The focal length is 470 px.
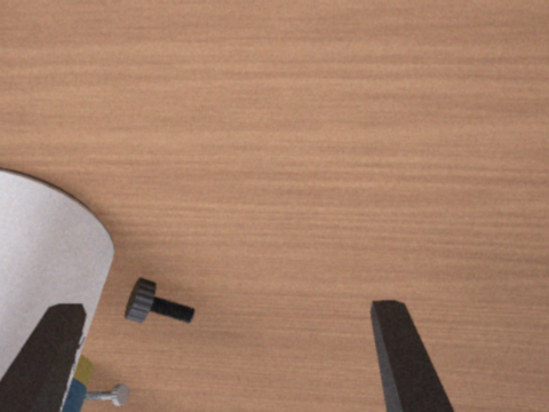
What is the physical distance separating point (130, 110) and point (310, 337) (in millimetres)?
164

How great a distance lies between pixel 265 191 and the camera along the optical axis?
0.17 metres

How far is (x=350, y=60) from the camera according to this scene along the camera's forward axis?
12.2 centimetres

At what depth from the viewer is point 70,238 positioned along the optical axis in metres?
0.16

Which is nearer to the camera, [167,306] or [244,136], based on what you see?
[244,136]

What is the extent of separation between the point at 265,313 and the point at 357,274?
0.06 m

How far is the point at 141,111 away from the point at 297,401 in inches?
10.62

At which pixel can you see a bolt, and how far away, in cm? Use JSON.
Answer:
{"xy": [149, 302], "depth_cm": 20.8}

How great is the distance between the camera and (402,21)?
11.3 centimetres

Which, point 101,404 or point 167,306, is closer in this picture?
point 167,306

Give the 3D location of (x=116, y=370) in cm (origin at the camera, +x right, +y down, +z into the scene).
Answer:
(-10.8, 11.1, 32.2)

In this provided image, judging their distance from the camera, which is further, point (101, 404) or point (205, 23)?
point (101, 404)

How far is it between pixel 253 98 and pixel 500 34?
6.4 centimetres

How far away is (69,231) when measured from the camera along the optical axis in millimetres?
163

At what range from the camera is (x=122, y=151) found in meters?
0.15

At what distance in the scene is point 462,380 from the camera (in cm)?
28.7

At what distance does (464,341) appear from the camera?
9.66 inches

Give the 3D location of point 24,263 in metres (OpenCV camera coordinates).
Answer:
(-0.078, 0.018, 0.147)
